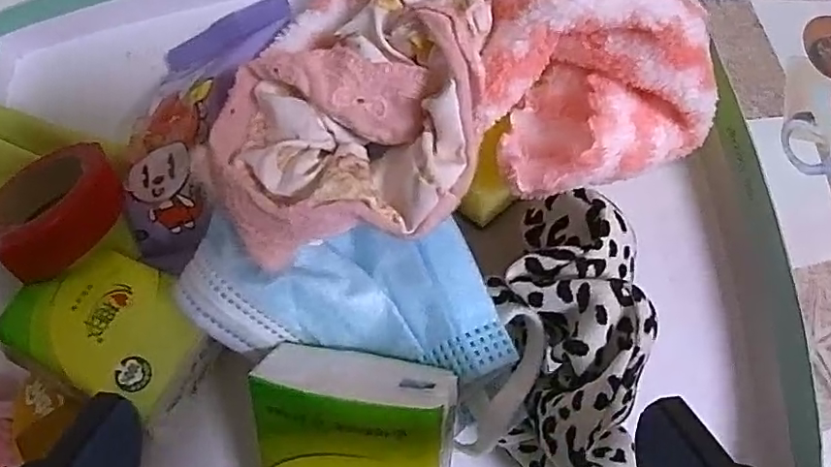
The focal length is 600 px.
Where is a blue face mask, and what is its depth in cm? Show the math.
Position in the image: (369, 291)
Edge pixels: (187, 264), (493, 304)
Apparent size = √((493 - 187)² + (304 - 264)²) = 309 px
True size ≈ 7.8 cm
Depth = focal length · true size / apparent size = 600 · 7.8 / 309 = 15.1 cm
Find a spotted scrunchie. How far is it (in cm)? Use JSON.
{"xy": [568, 435], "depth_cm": 12.3}
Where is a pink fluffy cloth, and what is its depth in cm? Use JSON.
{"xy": [595, 58], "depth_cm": 15.1}
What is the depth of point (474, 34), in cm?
14.3
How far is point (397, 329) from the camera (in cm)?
14.6
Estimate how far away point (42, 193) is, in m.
0.176
